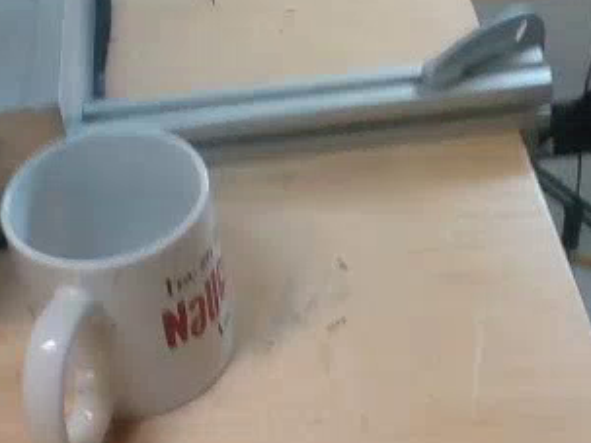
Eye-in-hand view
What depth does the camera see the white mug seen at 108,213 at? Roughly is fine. 50 centimeters
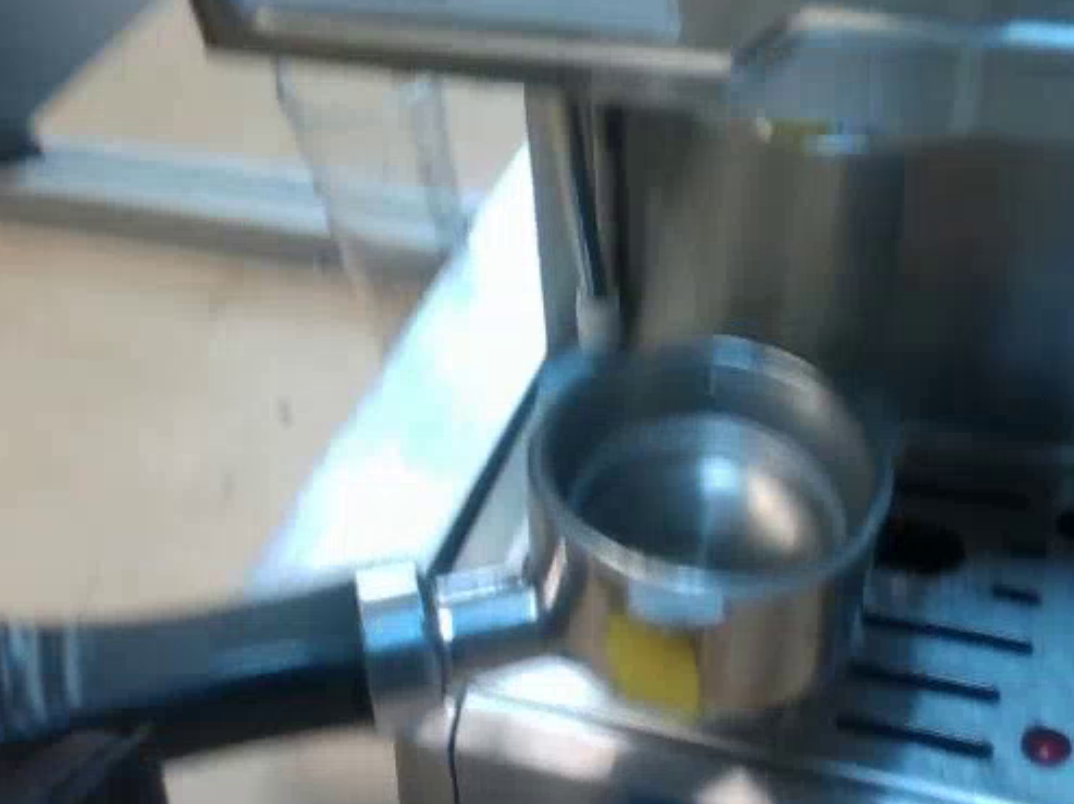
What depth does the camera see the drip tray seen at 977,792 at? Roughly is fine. 30 centimeters
